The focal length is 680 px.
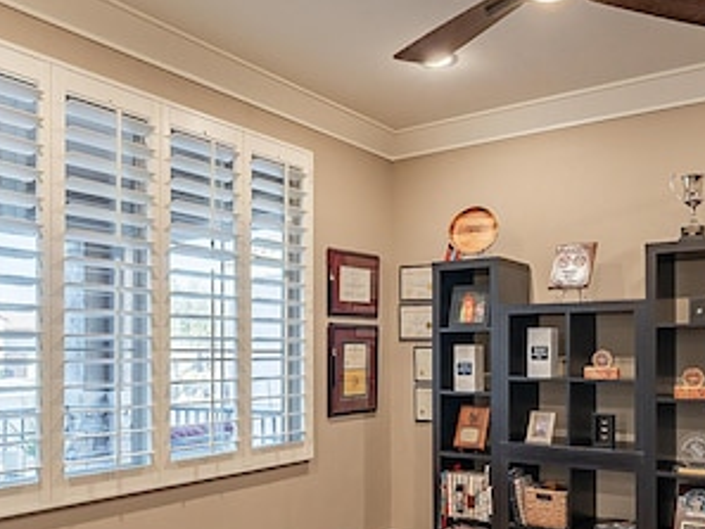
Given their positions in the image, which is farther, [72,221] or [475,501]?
[475,501]

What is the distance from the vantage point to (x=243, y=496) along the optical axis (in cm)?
352

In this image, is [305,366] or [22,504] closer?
[22,504]

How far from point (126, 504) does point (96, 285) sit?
950 millimetres

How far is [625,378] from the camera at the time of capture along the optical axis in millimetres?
3313

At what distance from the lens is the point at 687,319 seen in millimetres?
3156

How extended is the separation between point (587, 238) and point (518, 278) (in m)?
0.45

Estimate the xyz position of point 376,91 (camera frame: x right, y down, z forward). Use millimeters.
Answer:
(170, -953, 4017)

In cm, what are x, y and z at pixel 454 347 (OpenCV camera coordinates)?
(63, 51, 404)

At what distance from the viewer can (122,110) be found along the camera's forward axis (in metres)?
3.24

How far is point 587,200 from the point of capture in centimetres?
376

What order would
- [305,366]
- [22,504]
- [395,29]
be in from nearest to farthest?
[22,504] < [395,29] < [305,366]

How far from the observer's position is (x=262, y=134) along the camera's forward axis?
3.86m

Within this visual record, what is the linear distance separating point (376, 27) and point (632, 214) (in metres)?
1.63

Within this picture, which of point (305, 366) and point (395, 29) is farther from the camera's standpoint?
point (305, 366)

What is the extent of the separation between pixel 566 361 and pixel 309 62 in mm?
2047

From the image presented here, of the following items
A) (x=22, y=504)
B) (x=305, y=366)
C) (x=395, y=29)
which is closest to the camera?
(x=22, y=504)

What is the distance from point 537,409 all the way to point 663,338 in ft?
2.79

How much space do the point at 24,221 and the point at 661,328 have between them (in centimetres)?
278

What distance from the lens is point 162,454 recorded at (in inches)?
126

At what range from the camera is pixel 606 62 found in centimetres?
342

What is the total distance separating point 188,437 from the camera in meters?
3.31

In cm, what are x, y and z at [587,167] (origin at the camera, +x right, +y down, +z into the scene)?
(135, -55, 379)
